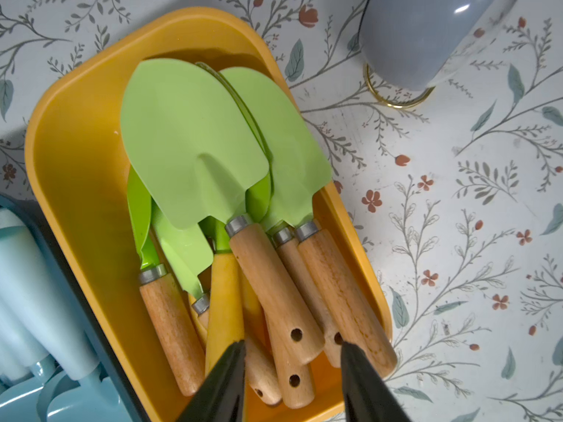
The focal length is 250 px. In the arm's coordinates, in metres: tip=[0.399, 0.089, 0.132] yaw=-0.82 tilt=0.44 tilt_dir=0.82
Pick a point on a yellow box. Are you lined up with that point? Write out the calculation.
Yellow box: at (67, 153)
Spot straight below the gripper: (299, 308)
Offset right in the image: about -0.157 m
Offset up in the image: about 0.087 m
Image right, in the arm's axes = (cos(yaw), sin(yaw)) = (cos(-0.82), sin(-0.82)) = (0.682, -0.731)
Image up, in the arm's axes = (-sin(yaw), cos(yaw)) = (0.731, 0.682)
Move = offset right * image right + offset up * image up = -0.157 * (0.682, -0.731) + 0.087 * (0.731, 0.682) = (-0.043, 0.174) m
Goal = tip + move = (0.399, 0.089) + (-0.043, 0.174) = (0.356, 0.263) m
Length of the move = sqrt((-0.043)^2 + 0.174^2) = 0.179 m
Lined up (within 0.02 m)? 0.179 >= 0.02, so no
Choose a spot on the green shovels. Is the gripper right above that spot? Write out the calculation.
Green shovels: at (193, 145)
Spot straight below the gripper: (299, 308)
Offset right in the image: about -0.070 m
Offset up in the image: about 0.092 m
Image right, in the arm's axes = (cos(yaw), sin(yaw)) = (cos(-0.82), sin(-0.82)) = (0.682, -0.731)
Image up, in the arm's axes = (-sin(yaw), cos(yaw)) = (0.731, 0.682)
Move = offset right * image right + offset up * image up = -0.070 * (0.682, -0.731) + 0.092 * (0.731, 0.682) = (0.020, 0.114) m
Goal = tip + move = (0.399, 0.089) + (0.020, 0.114) = (0.419, 0.203) m
Length of the move = sqrt(0.020^2 + 0.114^2) = 0.116 m
Lined up (within 0.02 m)? 0.116 >= 0.02, so no
